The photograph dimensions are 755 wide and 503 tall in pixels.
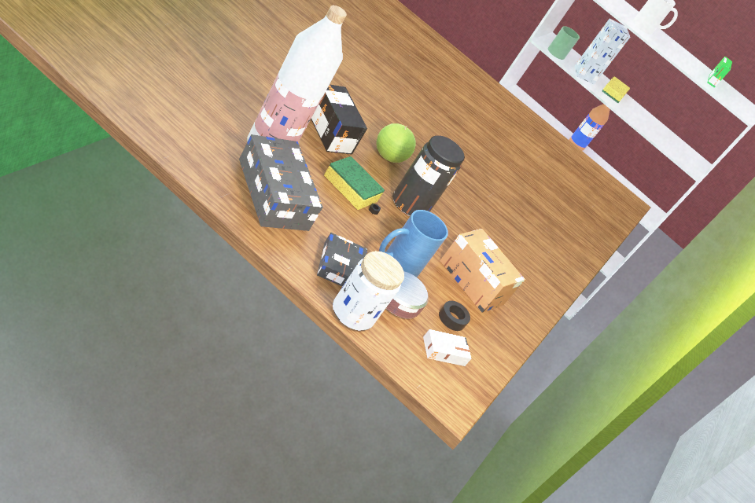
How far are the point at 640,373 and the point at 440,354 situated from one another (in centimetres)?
32.5

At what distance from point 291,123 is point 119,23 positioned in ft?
1.401

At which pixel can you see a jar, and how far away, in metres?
(368, 291), 1.393 metres

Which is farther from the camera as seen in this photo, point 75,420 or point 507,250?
point 75,420

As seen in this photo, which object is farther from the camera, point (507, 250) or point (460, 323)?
point (507, 250)

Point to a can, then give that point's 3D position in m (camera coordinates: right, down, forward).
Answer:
(409, 298), at (0.054, 0.079, 1.517)

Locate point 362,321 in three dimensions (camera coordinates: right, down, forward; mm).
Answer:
(-24, 112, 1436)

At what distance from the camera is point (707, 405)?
3.287 meters

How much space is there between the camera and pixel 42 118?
2440 mm

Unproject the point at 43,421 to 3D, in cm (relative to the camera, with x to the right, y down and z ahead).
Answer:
(-75.8, 38.6, 203.9)

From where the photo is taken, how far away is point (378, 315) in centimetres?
144.2

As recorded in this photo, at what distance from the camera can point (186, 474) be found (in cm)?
211.5

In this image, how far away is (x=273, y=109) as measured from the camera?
1.590 meters

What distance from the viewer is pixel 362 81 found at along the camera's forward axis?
201.2cm

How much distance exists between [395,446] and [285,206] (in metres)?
1.163

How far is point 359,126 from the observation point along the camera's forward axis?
1.741m

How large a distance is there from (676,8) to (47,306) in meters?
2.767

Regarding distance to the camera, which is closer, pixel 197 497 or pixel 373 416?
pixel 197 497

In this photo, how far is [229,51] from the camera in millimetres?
1845
